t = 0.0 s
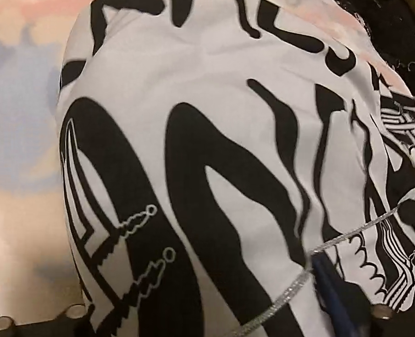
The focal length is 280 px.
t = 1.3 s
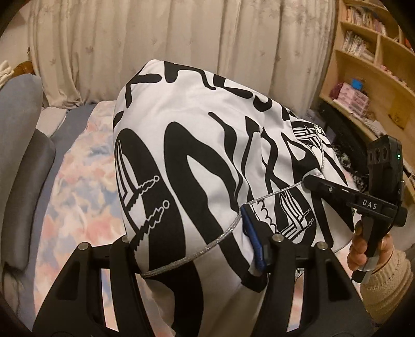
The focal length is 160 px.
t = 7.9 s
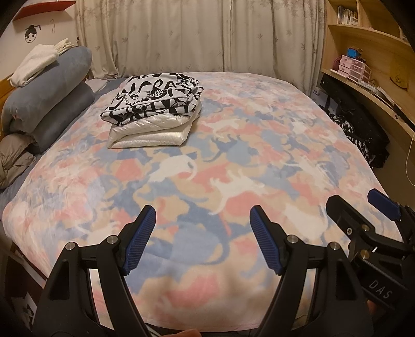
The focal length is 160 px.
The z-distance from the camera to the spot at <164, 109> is 11 in.
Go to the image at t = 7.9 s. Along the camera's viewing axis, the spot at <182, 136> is 12 in out.
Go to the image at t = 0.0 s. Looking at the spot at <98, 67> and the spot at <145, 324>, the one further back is the spot at <98, 67>.
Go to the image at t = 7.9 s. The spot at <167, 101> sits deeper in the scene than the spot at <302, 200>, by 2 in.
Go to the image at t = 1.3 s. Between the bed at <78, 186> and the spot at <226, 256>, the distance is 25 in.
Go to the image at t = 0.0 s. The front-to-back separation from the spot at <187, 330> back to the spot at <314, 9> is 16 in.
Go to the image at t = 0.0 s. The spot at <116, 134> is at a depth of 4 in.
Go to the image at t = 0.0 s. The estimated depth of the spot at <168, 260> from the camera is 3 in.
